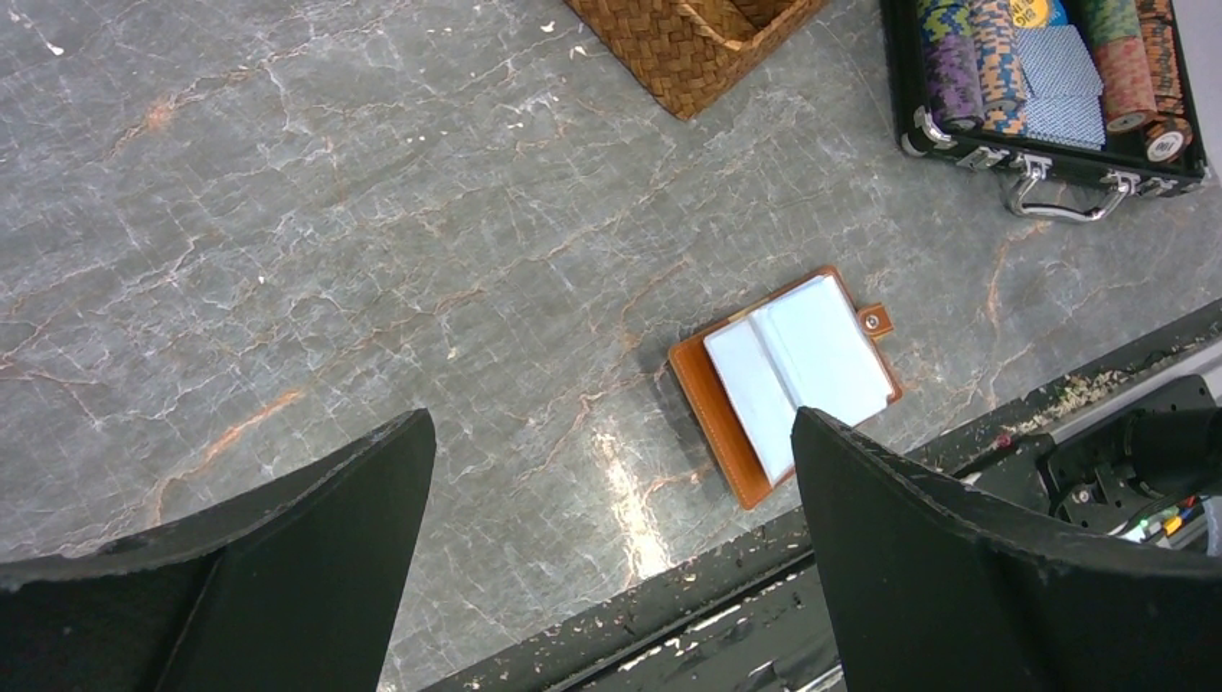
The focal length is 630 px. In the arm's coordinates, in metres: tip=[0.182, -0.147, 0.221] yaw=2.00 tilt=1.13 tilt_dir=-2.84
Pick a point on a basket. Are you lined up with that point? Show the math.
Basket: pixel (689, 43)
Where the gripper would land if lowered straight down: (512, 466)
Error right in the picture ≈ 0.086 m
Error up in the picture ≈ 0.243 m
Picture right, in the arm's axes = (cos(yaw), sin(yaw)) = (cos(2.00), sin(2.00)) = (-0.416, 0.909)
Picture up, in the arm's axes = (-sin(yaw), cos(yaw)) = (-0.909, -0.416)
Move = error right · picture right + error up · picture up = 0.086 · (-0.416, 0.909) + 0.243 · (-0.909, -0.416) = (-0.257, -0.023) m
Goal = tip + move = (0.182, -0.147) + (-0.257, -0.023) = (-0.075, -0.170) m
Distance to move = √((-0.257)² + (-0.023)²) = 0.258 m
Lined up (within 0.02 m)? 0.258 ≥ 0.02, so no
